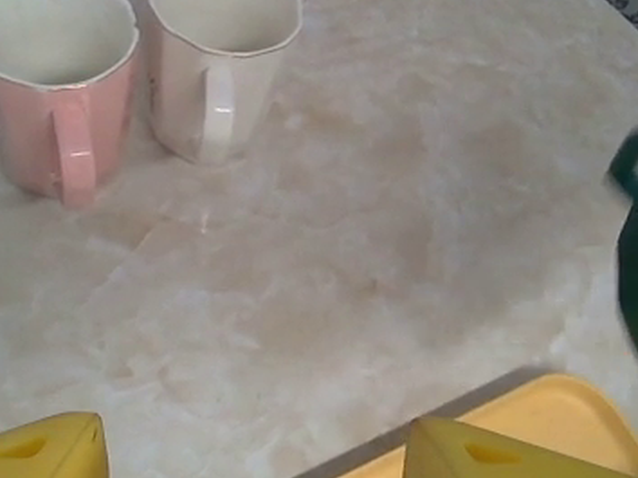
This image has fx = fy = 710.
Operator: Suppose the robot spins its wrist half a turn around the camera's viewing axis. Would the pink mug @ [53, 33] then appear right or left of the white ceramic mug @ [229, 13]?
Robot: Right.
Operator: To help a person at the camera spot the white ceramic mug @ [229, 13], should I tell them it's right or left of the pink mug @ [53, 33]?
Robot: Right.
